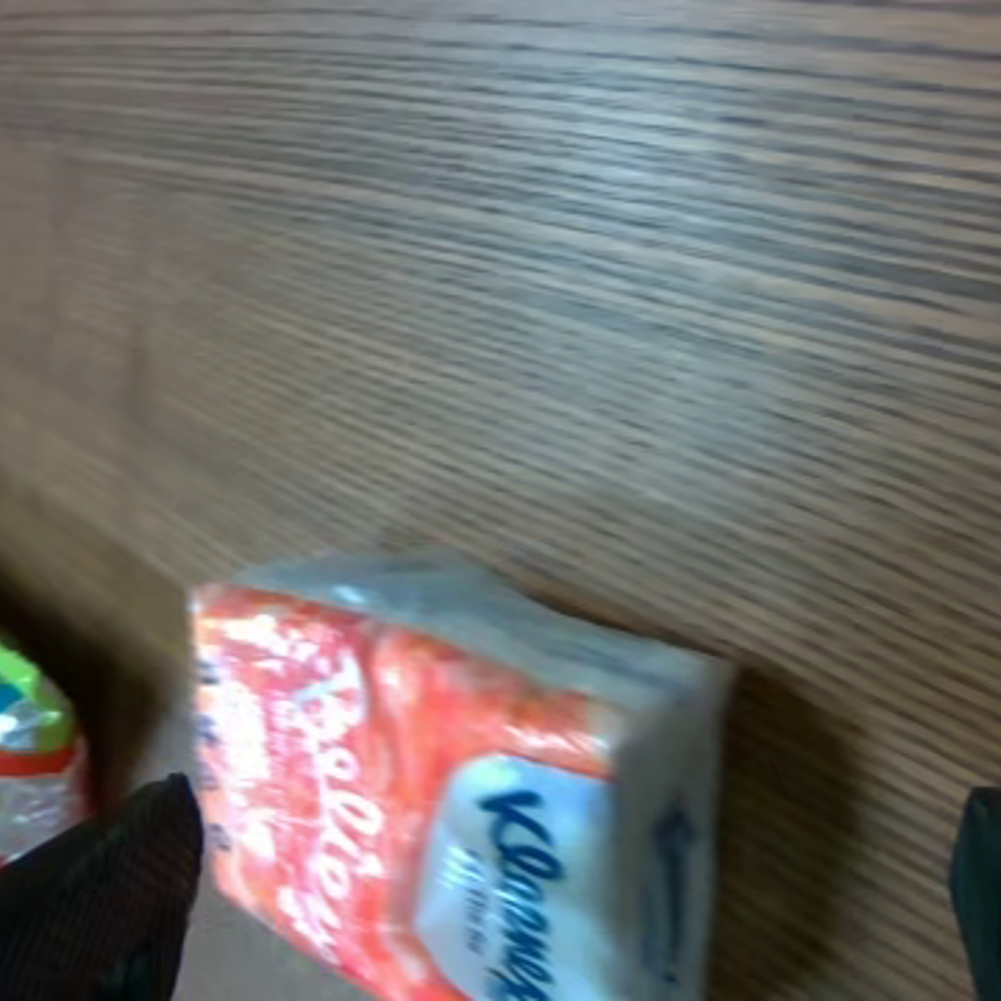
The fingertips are 29mm off the tabletop.
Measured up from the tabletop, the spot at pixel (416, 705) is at 31mm.
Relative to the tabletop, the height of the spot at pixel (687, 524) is 0mm.
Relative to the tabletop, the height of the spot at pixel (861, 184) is 0mm.
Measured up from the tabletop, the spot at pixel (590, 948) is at 31mm.
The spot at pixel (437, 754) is 31mm above the tabletop.
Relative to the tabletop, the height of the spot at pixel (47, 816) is 16mm.
